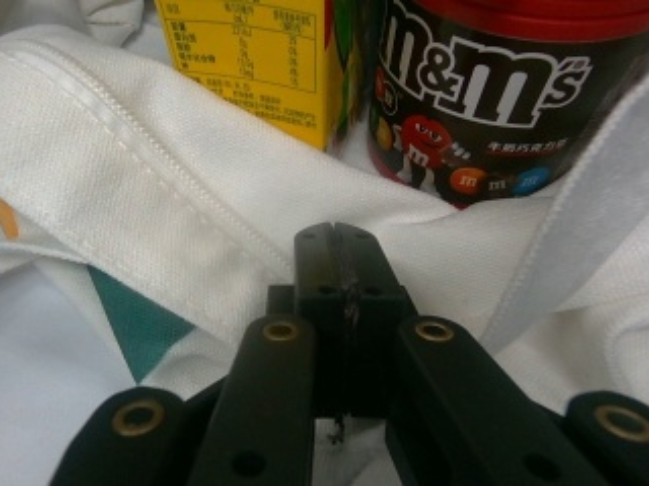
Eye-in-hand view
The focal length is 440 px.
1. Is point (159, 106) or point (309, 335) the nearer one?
point (309, 335)
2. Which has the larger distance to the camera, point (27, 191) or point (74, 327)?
point (74, 327)
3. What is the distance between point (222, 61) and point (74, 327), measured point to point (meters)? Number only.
0.082
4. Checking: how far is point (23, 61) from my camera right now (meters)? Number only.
0.093
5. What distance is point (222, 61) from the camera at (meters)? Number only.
0.112
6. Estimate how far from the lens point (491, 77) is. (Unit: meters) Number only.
0.104
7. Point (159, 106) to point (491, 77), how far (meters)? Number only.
0.078
